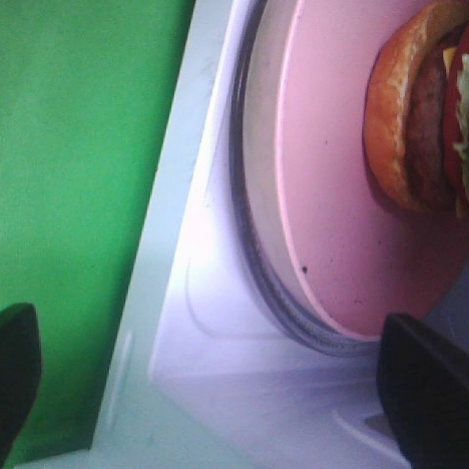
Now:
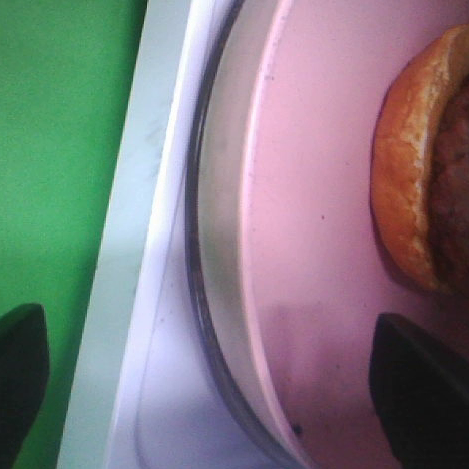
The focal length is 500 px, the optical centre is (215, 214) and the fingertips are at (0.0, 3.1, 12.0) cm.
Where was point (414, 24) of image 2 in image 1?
out of view
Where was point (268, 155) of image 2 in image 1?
[293, 84]
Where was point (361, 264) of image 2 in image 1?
[353, 184]
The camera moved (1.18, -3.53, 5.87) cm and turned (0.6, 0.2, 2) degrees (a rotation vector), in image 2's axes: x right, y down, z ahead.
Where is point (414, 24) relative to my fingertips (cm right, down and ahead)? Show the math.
In image 1: out of view, so can't triangulate
Estimated depth: about 20.4 cm
Right of the camera = (x - centre x) * depth / focal length = (414 - 215) * 20.4 / 500 = 8.1 cm
Down from the camera = (y - centre y) * depth / focal length = (24 - 214) * 20.4 / 500 = -7.8 cm
Offset = (right, down, depth) - fingertips = (8.1, -7.8, 20.4) - (0.0, 3.1, 12.0) = (8.1, -10.9, 8.4) cm
Would the fingertips close on that exact spot? no
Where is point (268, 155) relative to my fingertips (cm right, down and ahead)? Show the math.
In image 1: (293, 84)
Lens distortion: small
With the camera's turn undone = (293, 84) rotated by (-0.6, -0.2, -2) degrees = (287, 87)
Disparity in y = 87 - 155 = -68 px
Pixels from centre = 87 - 214 = -127 px
Depth = (focal length * move down - pixels from centre * move ahead) / disparity = (500 * (-3.53) - (-127) * 5.87) / (-68) = (-1765 - (-745.49)) / (-68) = -1019.51 / (-68) = 15.0 cm
Right of the camera = (x - centre x) * depth / focal length = (268 - 215) * 15.0 / 500 = 1.6 cm
Down from the camera = (y - centre y) * depth / focal length = (155 - 214) * 15.0 / 500 = -1.8 cm
Offset = (right, down, depth) - fingertips = (1.6, -1.8, 15.0) - (0.0, 3.1, 12.0) = (1.6, -4.9, 3.0) cm
Would the fingertips close on that exact spot? no
